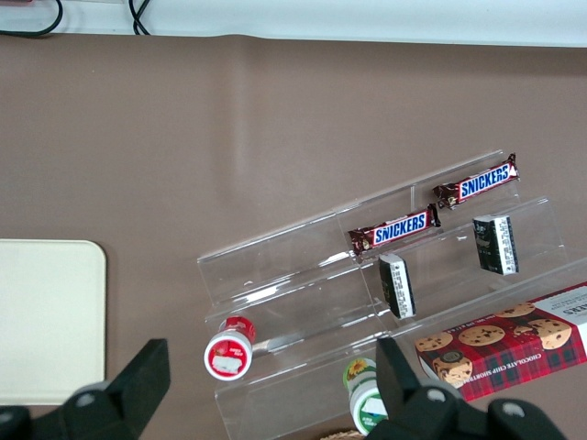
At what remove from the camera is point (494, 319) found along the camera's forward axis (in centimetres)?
42.8

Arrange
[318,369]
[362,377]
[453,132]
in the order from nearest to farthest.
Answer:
[362,377] < [318,369] < [453,132]

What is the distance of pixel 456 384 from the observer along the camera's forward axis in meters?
0.375

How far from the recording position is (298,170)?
0.574 meters

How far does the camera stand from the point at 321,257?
57.7 cm

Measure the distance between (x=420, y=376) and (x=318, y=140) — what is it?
0.362m

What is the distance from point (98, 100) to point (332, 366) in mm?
530

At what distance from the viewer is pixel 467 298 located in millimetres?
565

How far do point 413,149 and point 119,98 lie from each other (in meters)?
0.463

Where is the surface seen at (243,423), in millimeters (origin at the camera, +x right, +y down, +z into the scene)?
(-74, 275, 489)

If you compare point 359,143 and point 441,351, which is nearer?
point 441,351

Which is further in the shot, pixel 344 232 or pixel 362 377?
pixel 344 232

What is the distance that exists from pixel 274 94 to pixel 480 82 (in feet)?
1.081

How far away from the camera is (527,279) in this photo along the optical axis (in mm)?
542

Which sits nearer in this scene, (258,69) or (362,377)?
(362,377)

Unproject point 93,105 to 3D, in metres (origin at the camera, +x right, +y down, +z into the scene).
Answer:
(-0.315, -0.171, 0.560)

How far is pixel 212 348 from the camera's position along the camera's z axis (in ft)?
1.323

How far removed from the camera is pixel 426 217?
1.619 ft

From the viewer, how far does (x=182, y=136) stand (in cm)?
56.6

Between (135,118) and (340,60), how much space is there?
13.13 inches

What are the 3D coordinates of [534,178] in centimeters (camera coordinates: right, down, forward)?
(37.8, -6.3, 59.1)

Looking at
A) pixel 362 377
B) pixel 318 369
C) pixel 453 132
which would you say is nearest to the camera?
pixel 362 377

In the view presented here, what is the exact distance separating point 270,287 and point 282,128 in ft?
0.821
